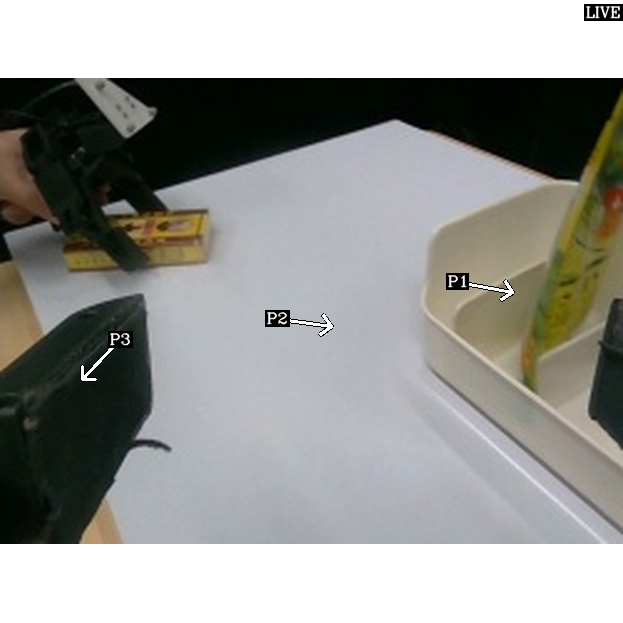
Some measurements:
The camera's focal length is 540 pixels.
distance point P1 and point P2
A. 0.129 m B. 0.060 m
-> A. 0.129 m
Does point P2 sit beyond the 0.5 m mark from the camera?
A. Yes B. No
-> B. No
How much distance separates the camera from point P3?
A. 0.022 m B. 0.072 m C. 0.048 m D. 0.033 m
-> B. 0.072 m
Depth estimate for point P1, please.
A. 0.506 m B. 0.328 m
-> B. 0.328 m
